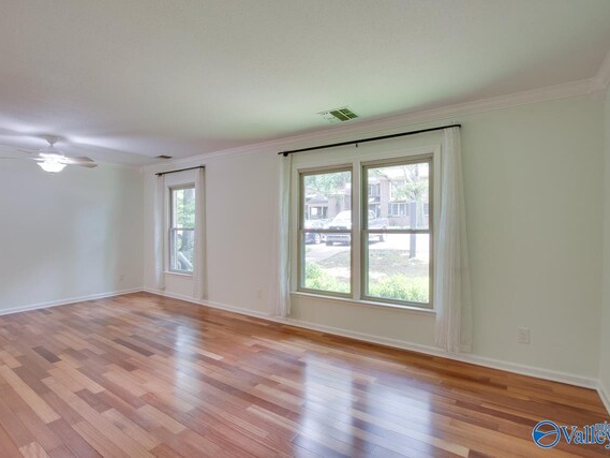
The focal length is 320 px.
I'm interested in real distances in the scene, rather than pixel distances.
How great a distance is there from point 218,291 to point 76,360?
2287mm

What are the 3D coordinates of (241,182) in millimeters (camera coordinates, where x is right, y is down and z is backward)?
(-994, -720, -4928)

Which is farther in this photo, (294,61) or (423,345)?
(423,345)

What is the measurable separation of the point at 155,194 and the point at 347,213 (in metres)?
4.06

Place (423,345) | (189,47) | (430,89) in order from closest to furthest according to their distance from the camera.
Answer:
(189,47)
(430,89)
(423,345)

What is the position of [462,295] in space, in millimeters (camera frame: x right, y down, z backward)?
(1547, 654, -3188)

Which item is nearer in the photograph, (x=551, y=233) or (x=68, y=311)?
(x=551, y=233)

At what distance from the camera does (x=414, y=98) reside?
3.03m

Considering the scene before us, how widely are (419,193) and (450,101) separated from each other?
0.97 meters

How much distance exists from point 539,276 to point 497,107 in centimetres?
160

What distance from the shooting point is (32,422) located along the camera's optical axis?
84.0 inches

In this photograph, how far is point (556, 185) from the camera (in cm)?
287

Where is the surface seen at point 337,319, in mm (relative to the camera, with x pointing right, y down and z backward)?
(401, 1140, -4041)

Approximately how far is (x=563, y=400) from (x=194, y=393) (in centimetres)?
291

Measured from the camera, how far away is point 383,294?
3.80 meters

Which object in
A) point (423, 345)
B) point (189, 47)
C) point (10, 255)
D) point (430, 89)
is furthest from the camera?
point (10, 255)

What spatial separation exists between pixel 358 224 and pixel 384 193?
0.47 m

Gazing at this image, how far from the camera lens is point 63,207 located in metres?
5.34

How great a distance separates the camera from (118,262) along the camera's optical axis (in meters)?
6.13

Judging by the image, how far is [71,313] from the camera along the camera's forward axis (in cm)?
478

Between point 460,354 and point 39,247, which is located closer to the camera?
point 460,354

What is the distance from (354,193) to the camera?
3917mm

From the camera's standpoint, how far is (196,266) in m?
5.39
